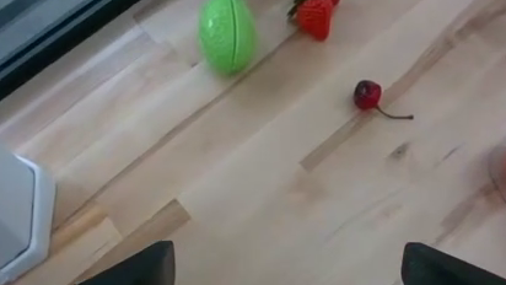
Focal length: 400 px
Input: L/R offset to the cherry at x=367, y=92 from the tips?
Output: 8cm right to line up with the cherry at x=367, y=92.
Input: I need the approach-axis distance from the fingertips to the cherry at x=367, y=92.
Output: The cherry at x=367, y=92: 23cm.
